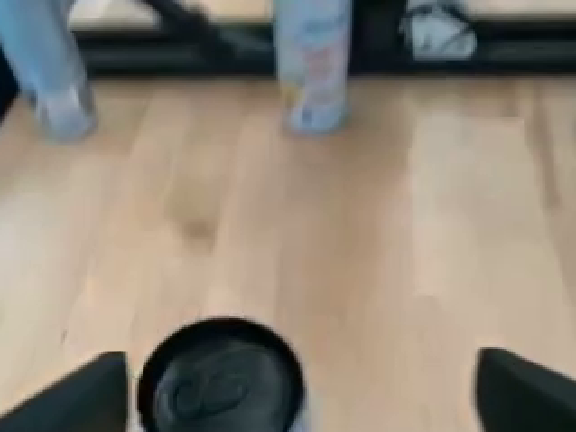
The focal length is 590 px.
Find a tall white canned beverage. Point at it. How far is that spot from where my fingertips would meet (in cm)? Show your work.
Where the fingertips would meet: pixel (298, 386), depth ≈ 10.9 cm
Tall white canned beverage: pixel (306, 38), depth ≈ 43.4 cm
Forward = object depth - fingertip depth = 43.4 - 10.9 = 32.5 cm
Right of the fingertips ≈ 3.7 cm
Down from the fingertips ≈ -20.1 cm
Distance = sqrt(forward^2 + right^2 + down^2) = sqrt(32.5^2 + 3.7^2 + (-20.1)^2) = 38.4 cm
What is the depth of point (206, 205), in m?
0.462
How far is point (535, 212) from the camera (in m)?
0.425
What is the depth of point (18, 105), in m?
0.575
